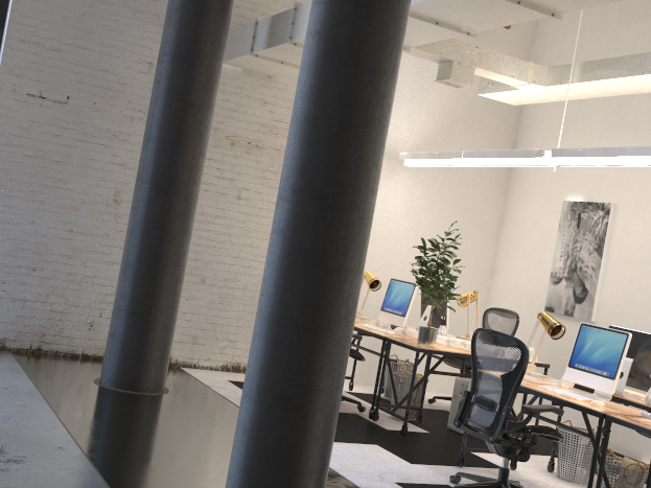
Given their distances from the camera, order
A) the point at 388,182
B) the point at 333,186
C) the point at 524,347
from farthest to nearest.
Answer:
the point at 388,182 > the point at 524,347 > the point at 333,186

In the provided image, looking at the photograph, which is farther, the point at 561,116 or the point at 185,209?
the point at 561,116

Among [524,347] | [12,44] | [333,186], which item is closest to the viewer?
[333,186]

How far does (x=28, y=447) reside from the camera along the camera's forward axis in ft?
17.6

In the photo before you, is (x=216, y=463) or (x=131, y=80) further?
(x=131, y=80)

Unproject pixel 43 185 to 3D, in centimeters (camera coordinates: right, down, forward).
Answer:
(-254, -53, 848)

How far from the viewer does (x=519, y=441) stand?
18.6ft

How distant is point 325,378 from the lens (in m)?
4.78

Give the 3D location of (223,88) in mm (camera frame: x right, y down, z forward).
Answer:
(-1001, -1527, 9131)

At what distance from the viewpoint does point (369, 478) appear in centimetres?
596

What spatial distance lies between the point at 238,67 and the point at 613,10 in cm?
393

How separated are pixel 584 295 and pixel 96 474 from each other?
18.6ft

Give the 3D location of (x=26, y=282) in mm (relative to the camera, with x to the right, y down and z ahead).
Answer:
(-2688, 348, 8484)

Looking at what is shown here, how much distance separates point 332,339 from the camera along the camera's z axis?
478 cm

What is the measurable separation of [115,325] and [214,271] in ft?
5.89

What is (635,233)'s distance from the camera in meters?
8.73

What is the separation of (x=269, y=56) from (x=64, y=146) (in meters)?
2.04

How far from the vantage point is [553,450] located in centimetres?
709

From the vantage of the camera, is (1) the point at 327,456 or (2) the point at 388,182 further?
(2) the point at 388,182

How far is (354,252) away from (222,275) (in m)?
4.62

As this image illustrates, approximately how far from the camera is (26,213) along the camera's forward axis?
8441 mm

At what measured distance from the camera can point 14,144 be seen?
27.4 ft

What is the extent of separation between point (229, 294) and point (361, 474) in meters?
3.66
